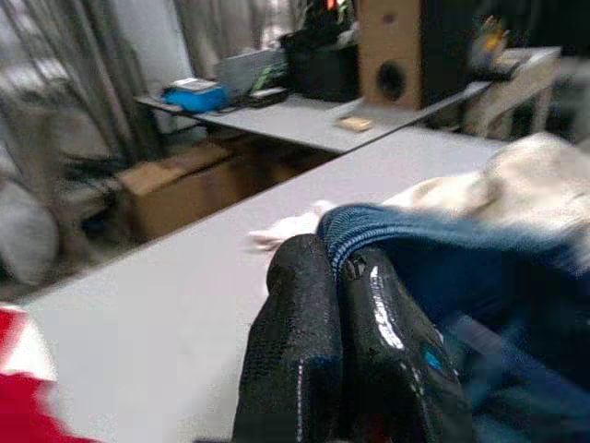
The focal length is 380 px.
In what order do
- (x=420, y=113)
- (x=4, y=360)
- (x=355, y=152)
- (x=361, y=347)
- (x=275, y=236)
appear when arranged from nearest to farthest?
1. (x=361, y=347)
2. (x=4, y=360)
3. (x=275, y=236)
4. (x=355, y=152)
5. (x=420, y=113)

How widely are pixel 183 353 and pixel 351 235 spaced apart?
0.40 m

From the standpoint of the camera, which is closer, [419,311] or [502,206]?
[419,311]

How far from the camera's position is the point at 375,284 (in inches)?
2.72

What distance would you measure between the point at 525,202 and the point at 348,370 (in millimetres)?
462

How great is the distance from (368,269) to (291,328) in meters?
0.02

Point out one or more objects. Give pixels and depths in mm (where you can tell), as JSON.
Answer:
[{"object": "crumpled cream cloth", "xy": [516, 180], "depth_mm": 465}, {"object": "dark blue denim garment", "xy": [442, 268]}, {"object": "long grey tabletop", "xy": [167, 294]}, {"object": "wooden speaker cabinet", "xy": [392, 50]}, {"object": "brown cardboard box", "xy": [174, 189]}]

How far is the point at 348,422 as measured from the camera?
0.204 feet

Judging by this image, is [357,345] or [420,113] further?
[420,113]

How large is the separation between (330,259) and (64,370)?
18.63 inches

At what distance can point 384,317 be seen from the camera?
6.3cm

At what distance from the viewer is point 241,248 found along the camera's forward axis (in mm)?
597

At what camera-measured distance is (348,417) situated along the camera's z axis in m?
0.06

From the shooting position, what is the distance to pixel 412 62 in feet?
3.40

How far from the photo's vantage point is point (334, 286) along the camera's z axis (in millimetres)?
73

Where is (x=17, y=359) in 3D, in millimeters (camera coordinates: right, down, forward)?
(-334, 162, 443)

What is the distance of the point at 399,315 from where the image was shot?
6.4 centimetres

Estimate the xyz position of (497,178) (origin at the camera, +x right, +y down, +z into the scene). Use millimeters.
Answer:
(255, -57, 479)
